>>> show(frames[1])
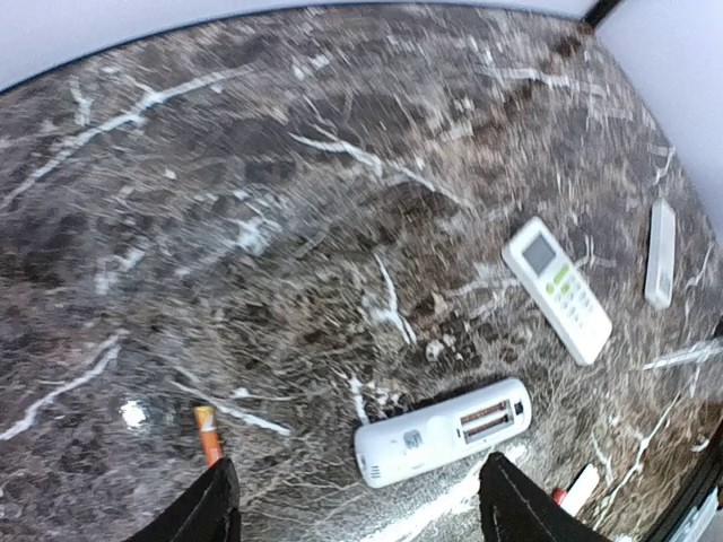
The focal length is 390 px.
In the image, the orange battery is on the left.
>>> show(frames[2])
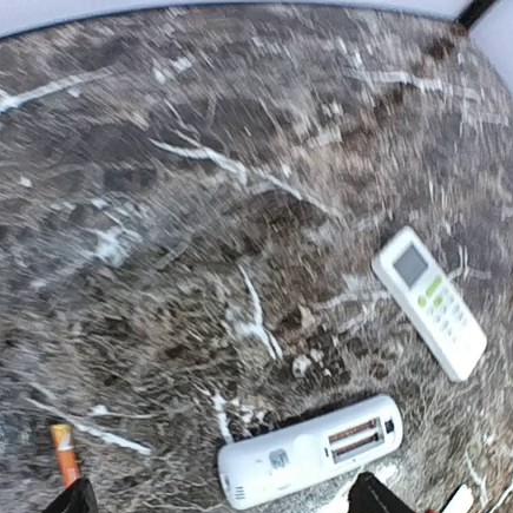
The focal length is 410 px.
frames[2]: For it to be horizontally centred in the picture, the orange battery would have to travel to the right.
